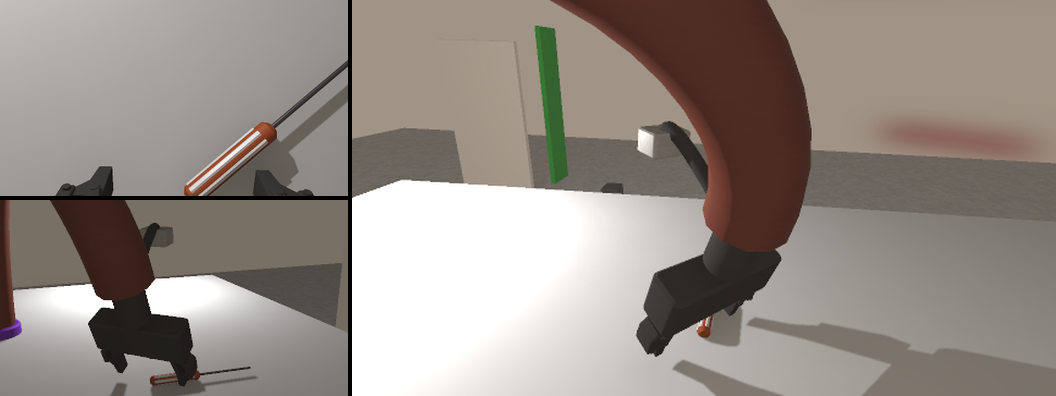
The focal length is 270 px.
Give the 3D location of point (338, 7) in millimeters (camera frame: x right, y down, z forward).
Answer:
(119, -66, 196)

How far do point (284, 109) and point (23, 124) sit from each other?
0.599 ft

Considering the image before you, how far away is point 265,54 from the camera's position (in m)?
0.193

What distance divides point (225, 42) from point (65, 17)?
0.385 ft

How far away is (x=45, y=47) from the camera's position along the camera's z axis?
190mm

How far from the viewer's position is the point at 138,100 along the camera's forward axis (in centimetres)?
18.9

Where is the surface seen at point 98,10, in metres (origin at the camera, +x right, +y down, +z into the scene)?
(-0.055, -0.064, 0.193)

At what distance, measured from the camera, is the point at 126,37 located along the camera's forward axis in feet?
0.630

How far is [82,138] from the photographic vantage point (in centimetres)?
18.7

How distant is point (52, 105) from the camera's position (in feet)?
0.616

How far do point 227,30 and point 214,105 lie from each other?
5.5cm

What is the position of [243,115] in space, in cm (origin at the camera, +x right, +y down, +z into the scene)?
(4.8, 1.2, 19.0)

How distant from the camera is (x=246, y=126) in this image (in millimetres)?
189

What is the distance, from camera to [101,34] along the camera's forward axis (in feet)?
0.629

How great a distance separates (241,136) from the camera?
18.9cm
